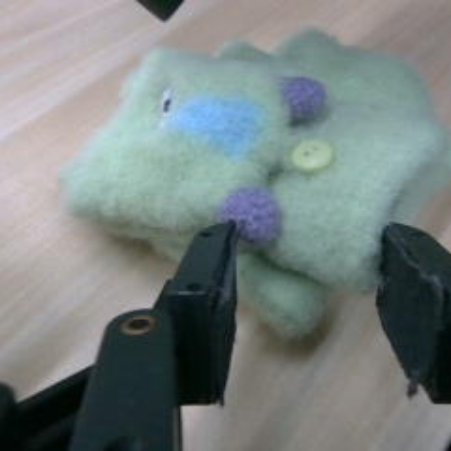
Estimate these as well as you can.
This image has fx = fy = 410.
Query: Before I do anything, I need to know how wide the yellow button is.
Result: 0.011 meters.
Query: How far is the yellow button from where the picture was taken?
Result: 0.118 meters.
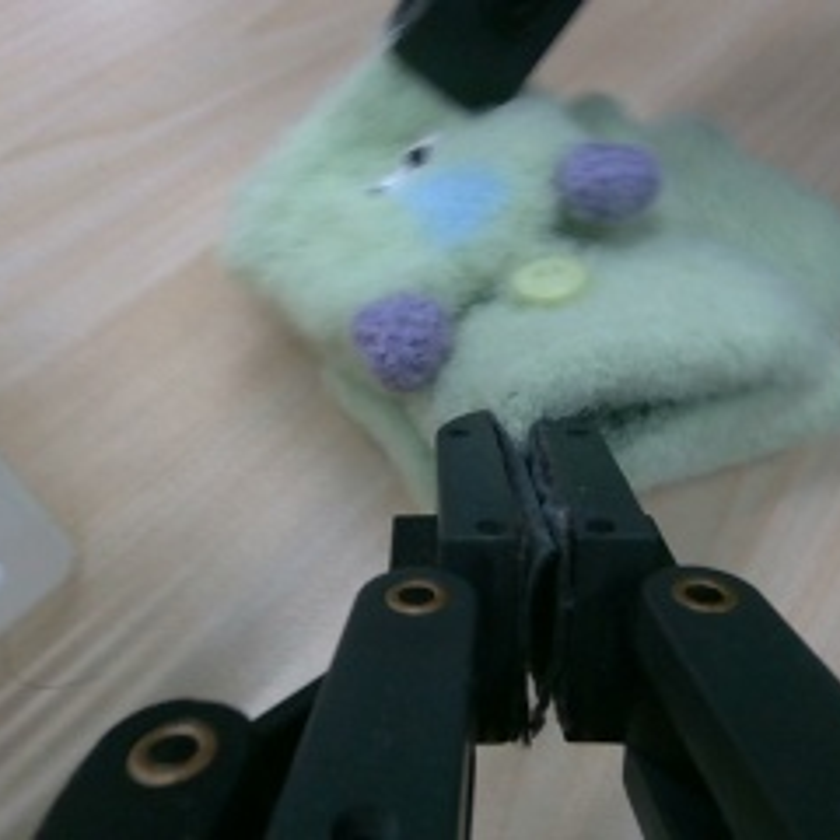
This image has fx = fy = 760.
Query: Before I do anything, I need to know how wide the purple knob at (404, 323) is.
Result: 0.015 meters.
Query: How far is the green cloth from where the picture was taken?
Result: 0.122 meters.
